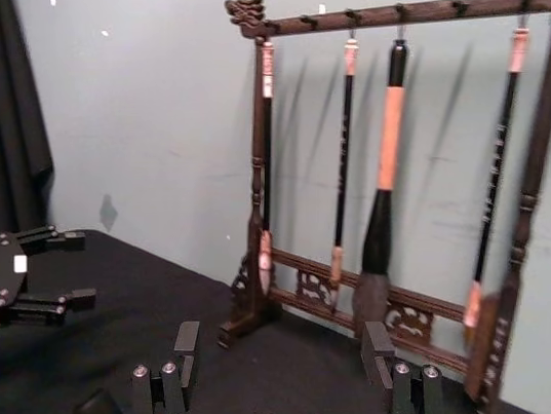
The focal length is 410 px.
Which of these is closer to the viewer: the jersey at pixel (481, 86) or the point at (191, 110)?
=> No jersey in view, so I can't say.
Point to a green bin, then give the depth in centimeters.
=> I can't answer that: there isn't a green bin in the photo.
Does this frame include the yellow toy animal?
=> no
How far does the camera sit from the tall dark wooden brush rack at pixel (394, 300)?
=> I'd estimate 36.3 cm.
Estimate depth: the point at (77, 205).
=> 85.6 cm.
